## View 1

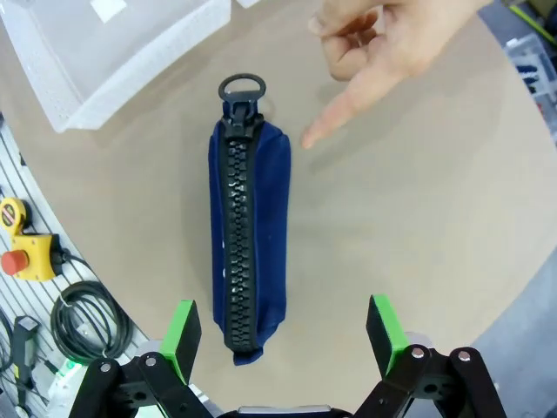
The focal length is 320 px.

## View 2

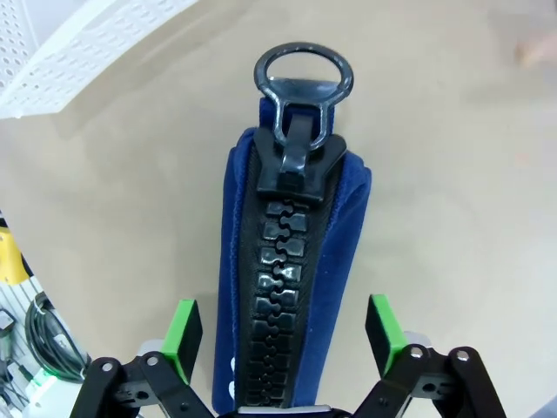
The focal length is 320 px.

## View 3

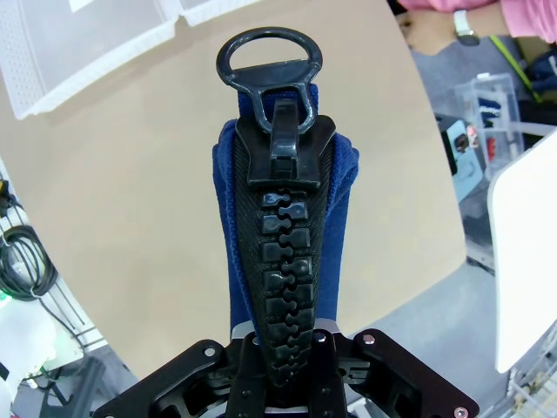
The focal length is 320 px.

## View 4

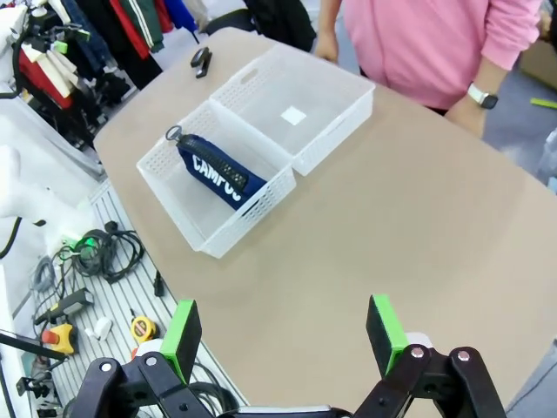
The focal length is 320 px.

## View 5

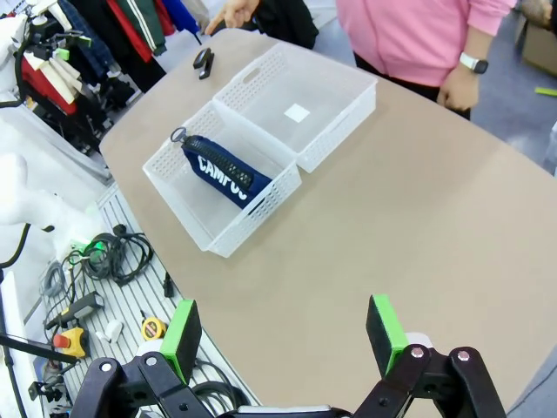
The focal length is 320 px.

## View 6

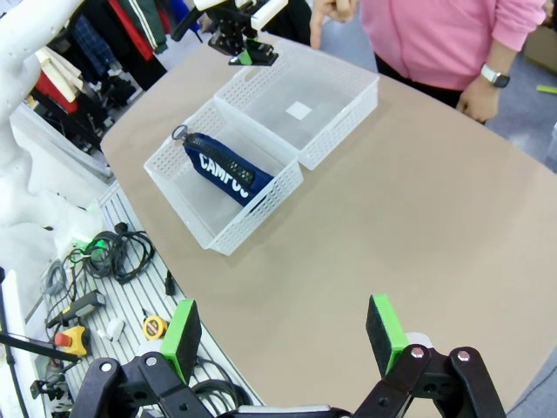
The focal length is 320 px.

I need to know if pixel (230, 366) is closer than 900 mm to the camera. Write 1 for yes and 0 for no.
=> 1
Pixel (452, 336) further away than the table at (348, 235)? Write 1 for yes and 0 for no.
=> 0
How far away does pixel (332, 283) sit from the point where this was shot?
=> 468 mm from the camera.
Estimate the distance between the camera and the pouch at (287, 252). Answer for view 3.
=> The camera is 90 mm from the pouch at (287, 252).
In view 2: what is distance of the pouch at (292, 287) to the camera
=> 102 mm or so.
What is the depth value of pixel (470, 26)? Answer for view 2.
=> Looks like 159 mm.
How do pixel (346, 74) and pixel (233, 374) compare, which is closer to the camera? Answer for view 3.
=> Pixel (233, 374), by the look of it.
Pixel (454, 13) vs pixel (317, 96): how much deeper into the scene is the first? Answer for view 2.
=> Depth difference is 42 mm.
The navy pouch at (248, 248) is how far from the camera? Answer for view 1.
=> Roughly 234 mm.
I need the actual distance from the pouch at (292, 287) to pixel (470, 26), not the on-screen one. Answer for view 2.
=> The distance is about 205 mm.
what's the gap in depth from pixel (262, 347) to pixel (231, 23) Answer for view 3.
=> It's 252 mm deeper.
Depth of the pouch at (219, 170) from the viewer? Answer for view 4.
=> Roughly 524 mm.
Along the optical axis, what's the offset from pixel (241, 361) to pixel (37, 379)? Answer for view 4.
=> 185 mm behind.
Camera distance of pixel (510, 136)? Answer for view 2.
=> Roughly 173 mm from the viewpoint.
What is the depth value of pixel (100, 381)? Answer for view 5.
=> Depth: 79 mm.
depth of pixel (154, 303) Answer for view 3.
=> 412 mm from the camera.
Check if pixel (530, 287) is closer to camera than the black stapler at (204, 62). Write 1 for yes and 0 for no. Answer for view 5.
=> 1
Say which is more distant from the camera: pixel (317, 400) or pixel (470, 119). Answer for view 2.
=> Pixel (317, 400) lies farther out.
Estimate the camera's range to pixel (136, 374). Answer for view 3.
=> Around 436 mm.
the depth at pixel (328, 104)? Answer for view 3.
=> 391 mm, roughly.
